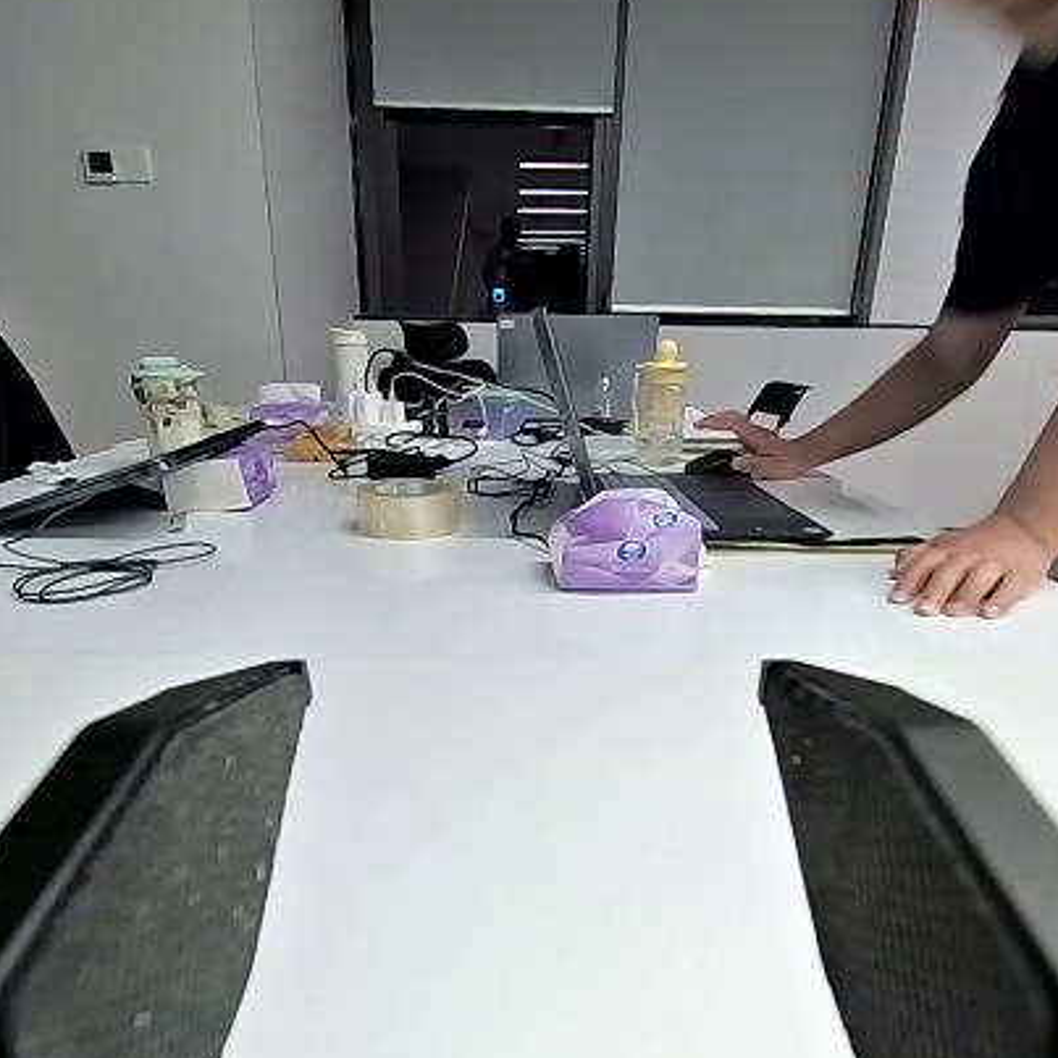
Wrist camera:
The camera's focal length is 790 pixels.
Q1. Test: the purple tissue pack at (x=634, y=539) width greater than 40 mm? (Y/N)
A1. Y

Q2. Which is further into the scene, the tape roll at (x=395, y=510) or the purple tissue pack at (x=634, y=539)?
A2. tape roll

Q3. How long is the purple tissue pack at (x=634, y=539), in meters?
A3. 0.127

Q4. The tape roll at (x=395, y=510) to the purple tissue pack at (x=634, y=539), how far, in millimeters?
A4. 279

